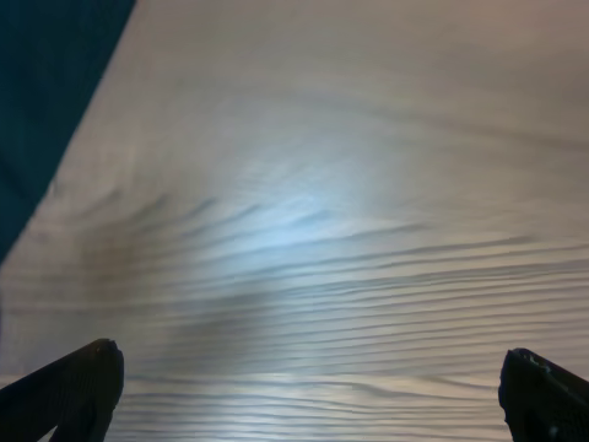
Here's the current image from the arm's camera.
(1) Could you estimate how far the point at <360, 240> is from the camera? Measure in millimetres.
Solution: 305 mm
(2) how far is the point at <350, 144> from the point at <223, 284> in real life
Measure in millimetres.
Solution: 142 mm
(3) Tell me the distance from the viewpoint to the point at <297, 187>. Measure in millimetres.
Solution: 298 mm
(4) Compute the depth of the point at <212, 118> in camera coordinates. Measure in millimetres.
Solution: 289 mm
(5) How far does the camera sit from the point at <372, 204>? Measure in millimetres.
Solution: 309 mm
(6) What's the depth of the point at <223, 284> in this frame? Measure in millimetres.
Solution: 281 mm
